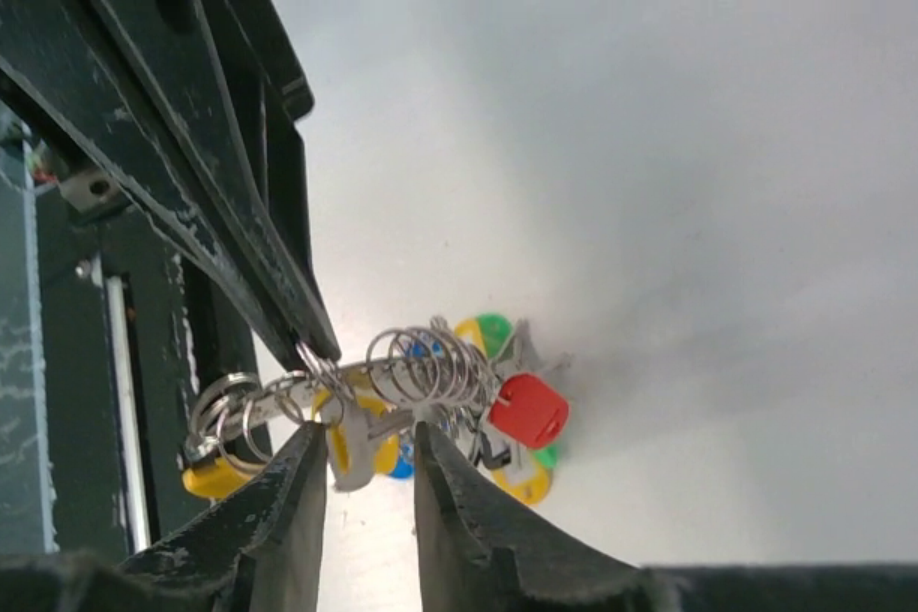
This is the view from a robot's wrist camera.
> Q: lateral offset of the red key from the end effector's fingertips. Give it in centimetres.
right by 5.8 centimetres
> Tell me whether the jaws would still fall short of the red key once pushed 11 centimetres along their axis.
no
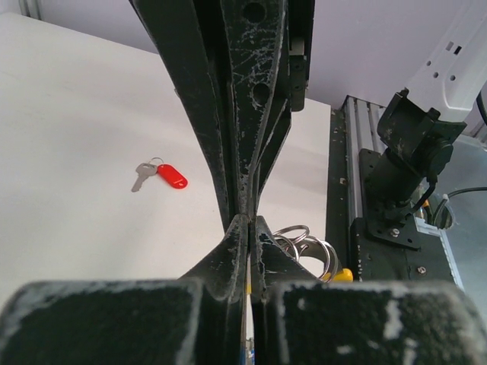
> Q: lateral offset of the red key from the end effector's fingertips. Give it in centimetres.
left by 10.4 centimetres
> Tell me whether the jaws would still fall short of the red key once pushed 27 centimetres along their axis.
no
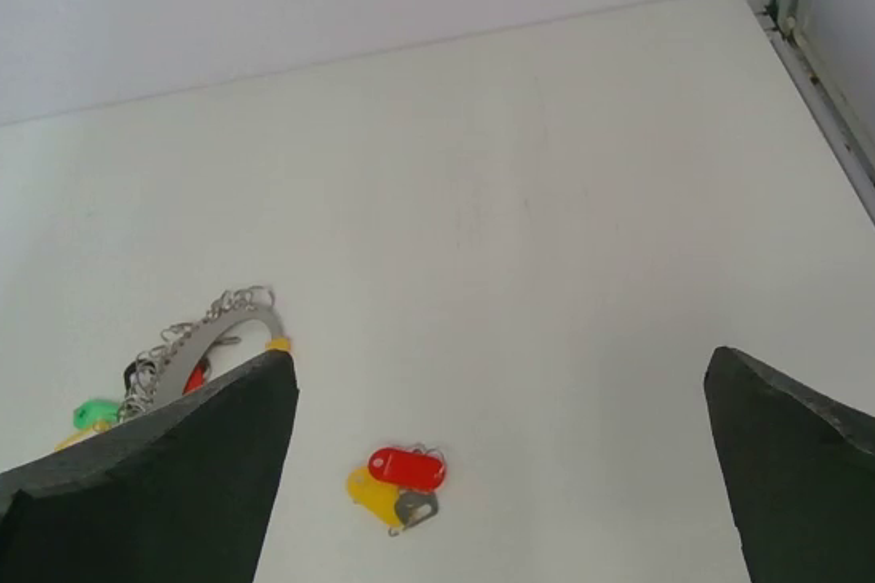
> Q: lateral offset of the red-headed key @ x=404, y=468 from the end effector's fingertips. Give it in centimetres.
left by 6.0 centimetres
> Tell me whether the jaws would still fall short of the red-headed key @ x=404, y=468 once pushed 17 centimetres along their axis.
no
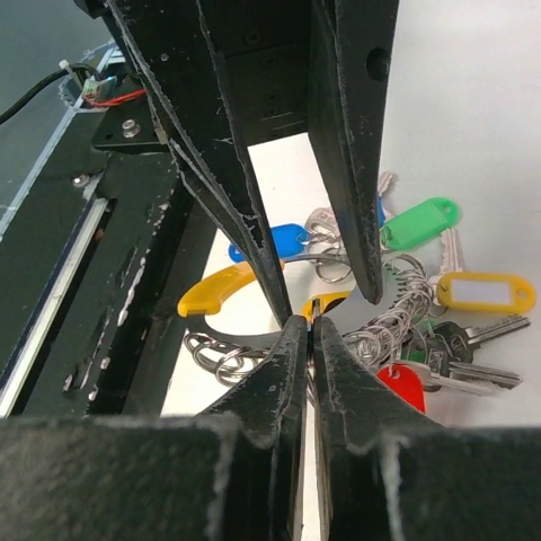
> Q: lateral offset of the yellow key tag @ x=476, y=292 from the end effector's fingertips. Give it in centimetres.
right by 8.5 centimetres
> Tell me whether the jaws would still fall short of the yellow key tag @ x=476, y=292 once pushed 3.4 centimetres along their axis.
yes
